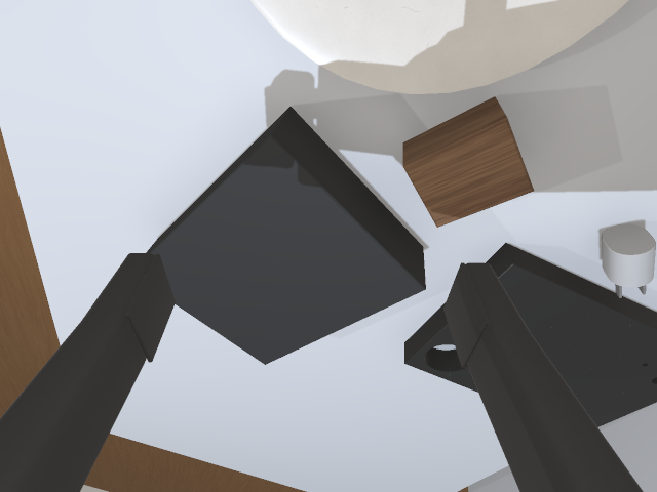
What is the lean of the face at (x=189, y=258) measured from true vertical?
90°
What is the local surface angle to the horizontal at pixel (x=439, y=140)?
90°
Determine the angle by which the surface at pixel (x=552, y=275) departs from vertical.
0°
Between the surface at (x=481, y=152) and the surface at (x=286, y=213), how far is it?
10.9cm
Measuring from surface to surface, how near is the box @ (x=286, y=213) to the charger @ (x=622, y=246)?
10.8cm
